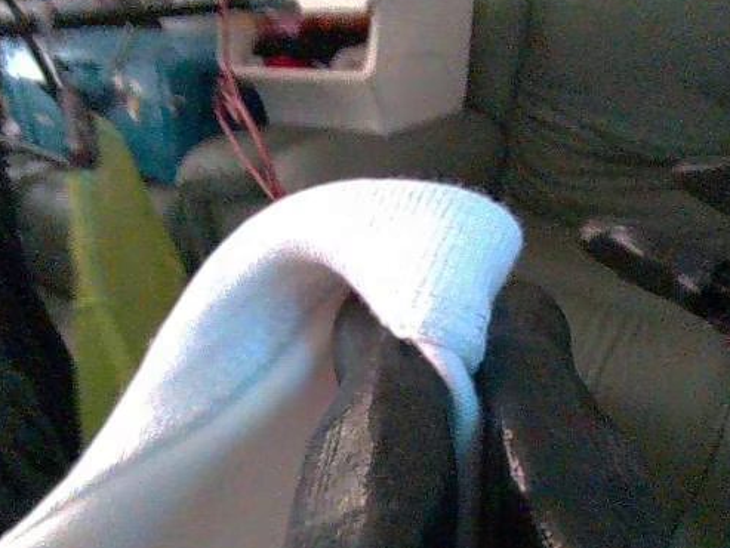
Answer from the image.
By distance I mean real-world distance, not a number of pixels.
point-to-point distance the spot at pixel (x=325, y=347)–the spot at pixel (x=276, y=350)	0.008 metres
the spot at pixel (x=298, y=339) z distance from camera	0.099 metres
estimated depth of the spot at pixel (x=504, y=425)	0.061 metres
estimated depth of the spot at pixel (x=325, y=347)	0.101 metres
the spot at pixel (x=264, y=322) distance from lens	0.097 metres
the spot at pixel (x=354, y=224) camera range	0.080 metres
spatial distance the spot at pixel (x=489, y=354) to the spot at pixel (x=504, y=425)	0.011 metres
